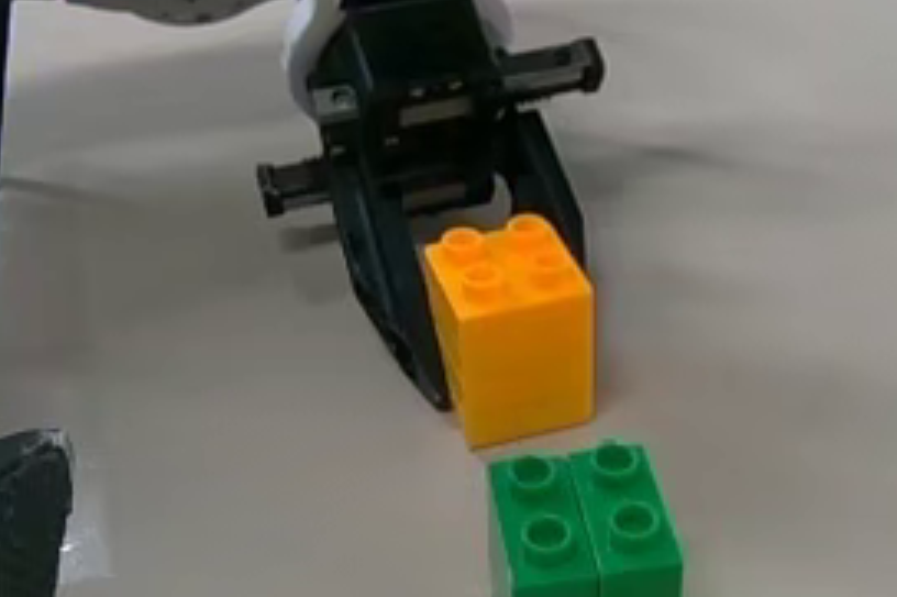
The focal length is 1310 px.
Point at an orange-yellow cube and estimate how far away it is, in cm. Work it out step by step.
Position in the image: (512, 295)
Edges: (496, 232), (541, 428)
Span in pixels = √((541 − 496)² + (428 − 232)²) = 201 px
True span ≈ 4.6 cm
Depth = focal length × true span / span in pixels = 1310 × 4.6 / 201 = 30.0 cm
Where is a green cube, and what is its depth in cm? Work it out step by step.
Position in the image: (615, 476)
Edges: (592, 543), (674, 532)
Span in pixels = √((674 − 592)² + (543 − 532)²) = 83 px
True span ≈ 1.4 cm
Depth = focal length × true span / span in pixels = 1310 × 1.4 / 83 = 22.1 cm
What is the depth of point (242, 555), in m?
0.28
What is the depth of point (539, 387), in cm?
29.2
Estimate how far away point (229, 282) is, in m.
0.36
